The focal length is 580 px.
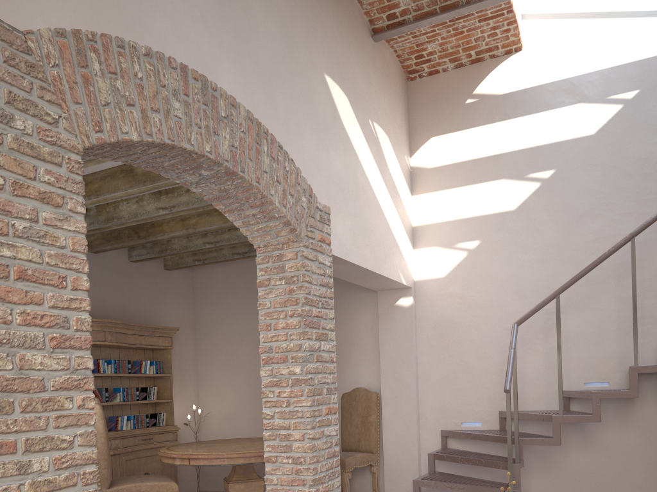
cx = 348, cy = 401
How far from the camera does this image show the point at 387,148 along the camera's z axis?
214 inches

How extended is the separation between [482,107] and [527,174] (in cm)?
83

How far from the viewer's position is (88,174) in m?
4.33

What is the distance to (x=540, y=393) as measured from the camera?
5.54 meters

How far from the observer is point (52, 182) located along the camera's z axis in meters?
2.22

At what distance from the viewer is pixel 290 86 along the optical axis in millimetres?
3872

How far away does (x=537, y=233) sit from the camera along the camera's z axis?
5.50 meters

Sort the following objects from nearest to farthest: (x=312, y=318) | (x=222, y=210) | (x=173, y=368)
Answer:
(x=222, y=210) → (x=312, y=318) → (x=173, y=368)

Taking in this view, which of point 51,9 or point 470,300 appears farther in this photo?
point 470,300

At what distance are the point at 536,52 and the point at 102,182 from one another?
4.11 metres

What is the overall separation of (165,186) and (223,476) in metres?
3.96

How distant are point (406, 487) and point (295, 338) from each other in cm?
265

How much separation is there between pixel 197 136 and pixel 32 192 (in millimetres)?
1105

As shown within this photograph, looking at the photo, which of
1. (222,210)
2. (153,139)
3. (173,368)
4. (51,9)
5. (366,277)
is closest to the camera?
(51,9)

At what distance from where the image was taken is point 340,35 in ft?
15.0

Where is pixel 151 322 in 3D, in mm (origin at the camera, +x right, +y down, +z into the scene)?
(-2242, -898, 6636)

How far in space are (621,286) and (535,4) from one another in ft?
9.15

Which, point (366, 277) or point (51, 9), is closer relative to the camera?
point (51, 9)

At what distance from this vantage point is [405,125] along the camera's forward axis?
590 centimetres

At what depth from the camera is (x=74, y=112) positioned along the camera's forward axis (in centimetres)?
232

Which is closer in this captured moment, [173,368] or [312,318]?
[312,318]

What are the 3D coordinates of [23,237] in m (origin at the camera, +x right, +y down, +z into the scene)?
(-1.18, -0.59, 2.11)

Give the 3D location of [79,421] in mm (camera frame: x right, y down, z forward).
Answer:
(-1064, 82, 2306)
